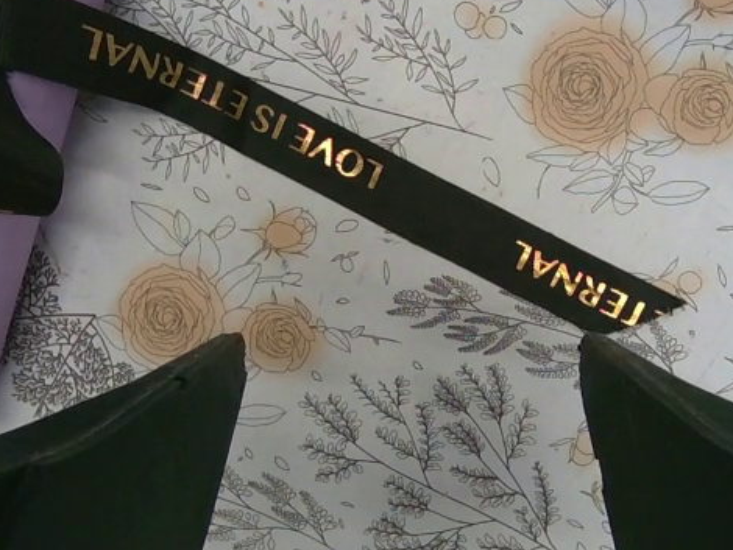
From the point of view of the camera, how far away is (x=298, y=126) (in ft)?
0.71

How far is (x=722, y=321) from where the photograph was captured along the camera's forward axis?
0.21m

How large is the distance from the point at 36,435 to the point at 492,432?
0.543 ft

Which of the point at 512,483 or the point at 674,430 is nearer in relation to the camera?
the point at 674,430

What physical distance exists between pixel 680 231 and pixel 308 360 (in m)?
0.14

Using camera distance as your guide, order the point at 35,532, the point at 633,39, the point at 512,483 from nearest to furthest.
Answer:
the point at 35,532
the point at 633,39
the point at 512,483

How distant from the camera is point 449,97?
0.695 feet

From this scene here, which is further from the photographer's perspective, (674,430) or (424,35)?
(424,35)

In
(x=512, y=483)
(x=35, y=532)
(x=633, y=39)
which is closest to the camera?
(x=35, y=532)

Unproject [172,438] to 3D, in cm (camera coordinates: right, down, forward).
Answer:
(-3.4, 2.8, 10.9)

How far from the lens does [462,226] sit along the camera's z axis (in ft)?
0.71

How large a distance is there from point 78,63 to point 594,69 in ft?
0.55

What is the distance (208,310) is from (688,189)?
178 millimetres

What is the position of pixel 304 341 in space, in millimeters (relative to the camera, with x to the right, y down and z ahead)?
(-22, 25, 228)

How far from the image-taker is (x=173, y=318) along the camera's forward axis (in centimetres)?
23.3

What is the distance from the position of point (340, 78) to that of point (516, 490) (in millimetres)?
162

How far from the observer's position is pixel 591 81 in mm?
205

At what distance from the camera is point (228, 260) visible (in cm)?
22.8

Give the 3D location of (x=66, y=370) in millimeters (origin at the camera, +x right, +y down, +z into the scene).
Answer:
(-113, 36, 241)

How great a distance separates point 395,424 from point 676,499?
142mm

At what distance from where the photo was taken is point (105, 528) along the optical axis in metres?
0.09

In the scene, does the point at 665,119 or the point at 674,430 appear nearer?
the point at 674,430

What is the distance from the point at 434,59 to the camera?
211mm
